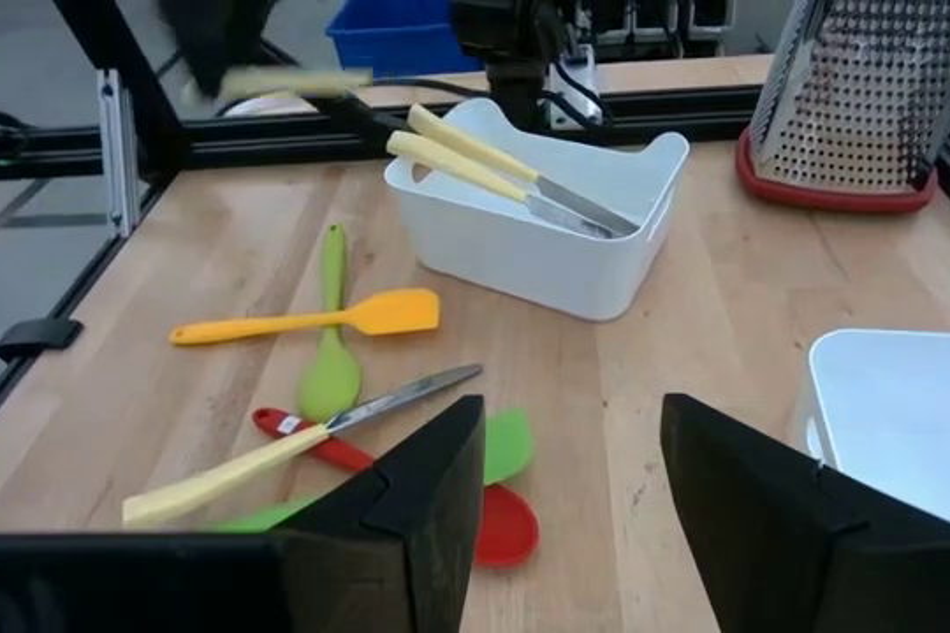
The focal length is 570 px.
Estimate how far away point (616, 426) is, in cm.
34.9
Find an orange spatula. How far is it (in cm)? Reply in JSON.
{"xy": [398, 310], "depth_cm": 41.0}
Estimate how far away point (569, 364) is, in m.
0.39
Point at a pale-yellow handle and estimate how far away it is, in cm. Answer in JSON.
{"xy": [164, 503], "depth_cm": 29.9}
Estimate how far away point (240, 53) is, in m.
0.30
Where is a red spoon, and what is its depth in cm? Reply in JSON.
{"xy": [504, 545], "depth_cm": 29.3}
